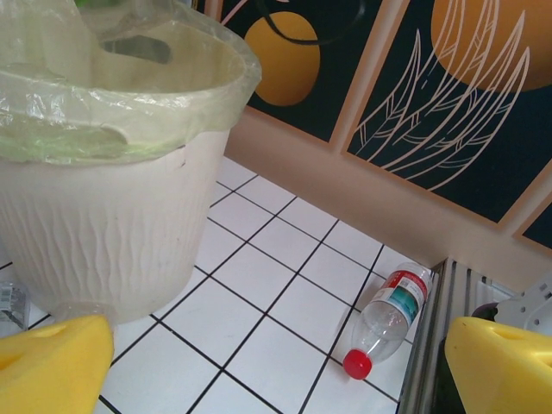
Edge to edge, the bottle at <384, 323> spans 6 centimetres.
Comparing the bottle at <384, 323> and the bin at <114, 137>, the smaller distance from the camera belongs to the bin.
